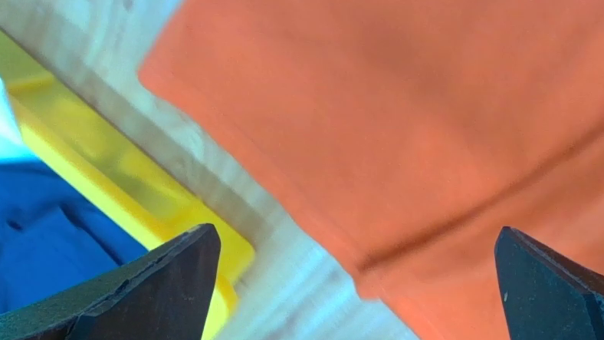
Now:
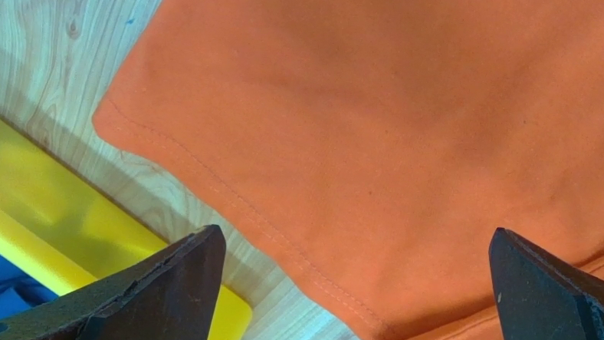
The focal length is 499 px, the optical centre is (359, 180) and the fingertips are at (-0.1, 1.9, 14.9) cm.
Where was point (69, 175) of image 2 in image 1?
[111, 128]
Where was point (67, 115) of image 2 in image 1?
[115, 76]
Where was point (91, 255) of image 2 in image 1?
[125, 185]
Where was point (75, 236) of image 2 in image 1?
[113, 170]
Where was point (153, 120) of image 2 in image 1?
[185, 72]
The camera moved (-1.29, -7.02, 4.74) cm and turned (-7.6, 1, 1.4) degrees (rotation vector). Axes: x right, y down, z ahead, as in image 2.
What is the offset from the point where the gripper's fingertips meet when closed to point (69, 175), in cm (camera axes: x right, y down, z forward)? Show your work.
Same point in image 1: (111, 128)
Lens distortion: small
Corrected for the turn = (111, 128) rotated by (7.6, -1, -1.4) degrees = (92, 65)
Shift in y = 65 - 175 = -110 px
Pixels from centre = 65 - 180 = -115 px
Depth = (focal length * move down - pixels from centre * move ahead) / shift = (499 * (-7.02) - (-115) * 4.74) / (-110) = (-3502.98 - (-545.1)) / (-110) = -2957.88 / (-110) = 26.9 cm
Right of the camera ~ -15.8 cm
Down from the camera ~ -0.3 cm
Offset = (right, down, depth) - fingertips = (-15.8, -0.3, 26.9) - (-0.1, 1.9, 14.9) = (-15.7, -2.2, 12.0) cm
Is that point where the fingertips would close? no
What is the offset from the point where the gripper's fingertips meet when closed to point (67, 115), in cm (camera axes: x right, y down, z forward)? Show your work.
Same point in image 1: (115, 76)
Lens distortion: small
Corrected for the turn = (115, 76) rotated by (7.6, -1, -1.4) degrees = (91, 10)
Shift in y = 10 - 115 = -105 px
Pixels from centre = 10 - 180 = -170 px
Depth = (focal length * move down - pixels from centre * move ahead) / shift = (499 * (-7.02) - (-170) * 4.74) / (-105) = (-3502.98 - (-805.8)) / (-105) = -2697.18 / (-105) = 25.7 cm
Right of the camera = (x - centre x) * depth / focal length = (67 - 359) * 25.7 / 499 = -15.0 cm
Down from the camera = (y - centre y) * depth / focal length = (115 - 180) * 25.7 / 499 = -3.3 cm
Offset = (right, down, depth) - fingertips = (-15.0, -3.3, 25.7) - (-0.1, 1.9, 14.9) = (-14.9, -5.2, 10.8) cm
Is that point where the fingertips would close? no
